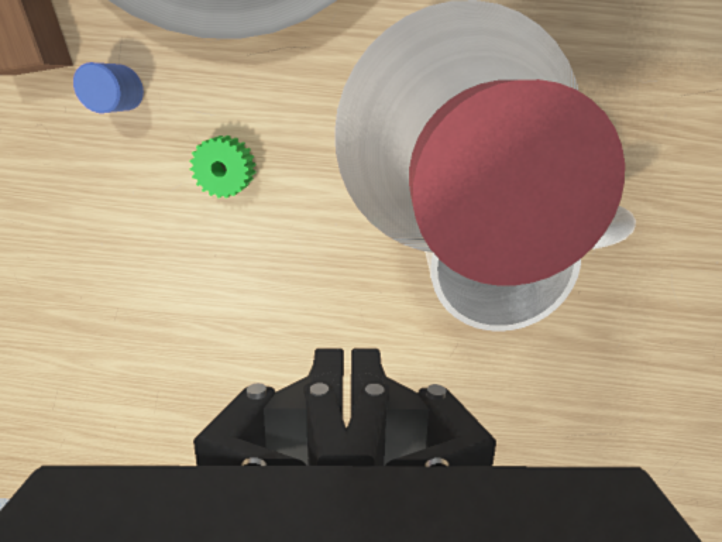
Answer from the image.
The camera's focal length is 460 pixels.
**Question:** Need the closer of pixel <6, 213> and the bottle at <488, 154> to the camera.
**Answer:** The bottle at <488, 154>

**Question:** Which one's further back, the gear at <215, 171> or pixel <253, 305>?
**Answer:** Pixel <253, 305>

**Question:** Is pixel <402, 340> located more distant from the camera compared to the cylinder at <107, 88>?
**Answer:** Yes

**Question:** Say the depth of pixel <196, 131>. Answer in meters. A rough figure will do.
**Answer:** 0.27 m

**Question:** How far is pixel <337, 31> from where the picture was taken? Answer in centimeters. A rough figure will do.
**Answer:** 25 cm

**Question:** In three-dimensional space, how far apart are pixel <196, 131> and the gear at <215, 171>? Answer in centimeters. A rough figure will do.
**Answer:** 3 cm

